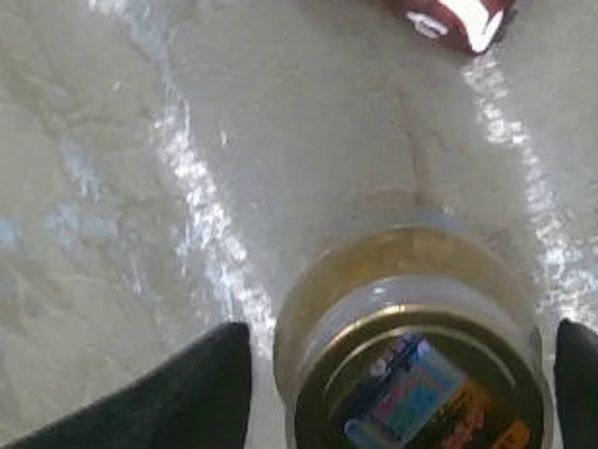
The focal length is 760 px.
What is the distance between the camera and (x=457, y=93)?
0.637ft

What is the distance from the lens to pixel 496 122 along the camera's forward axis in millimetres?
194

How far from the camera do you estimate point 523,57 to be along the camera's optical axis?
0.624 feet

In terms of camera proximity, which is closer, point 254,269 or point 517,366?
point 517,366

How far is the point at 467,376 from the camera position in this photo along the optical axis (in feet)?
0.35

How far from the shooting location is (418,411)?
0.356 ft

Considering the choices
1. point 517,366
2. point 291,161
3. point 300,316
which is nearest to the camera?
point 517,366

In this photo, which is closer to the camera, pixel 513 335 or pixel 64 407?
pixel 513 335

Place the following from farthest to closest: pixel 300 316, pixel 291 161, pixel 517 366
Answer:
pixel 291 161 → pixel 300 316 → pixel 517 366

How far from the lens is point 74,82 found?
0.684 ft

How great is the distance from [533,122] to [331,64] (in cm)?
5.4

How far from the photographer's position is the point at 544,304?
0.20 meters

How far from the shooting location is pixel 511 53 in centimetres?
19.1

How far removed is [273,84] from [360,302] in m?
0.10

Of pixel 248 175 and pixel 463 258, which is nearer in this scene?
pixel 463 258

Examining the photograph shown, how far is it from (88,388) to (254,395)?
0.05 metres

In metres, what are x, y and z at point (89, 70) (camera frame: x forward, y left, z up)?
(0.207, 0.053, 0.040)

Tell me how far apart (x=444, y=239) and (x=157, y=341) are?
4.33 inches

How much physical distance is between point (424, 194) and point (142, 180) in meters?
0.07

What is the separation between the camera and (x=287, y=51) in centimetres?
19.9

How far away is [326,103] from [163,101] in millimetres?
42

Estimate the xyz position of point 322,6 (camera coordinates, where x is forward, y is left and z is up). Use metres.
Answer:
(0.196, -0.006, 0.055)

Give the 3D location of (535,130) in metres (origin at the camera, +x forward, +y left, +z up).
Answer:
(0.192, -0.061, 0.024)
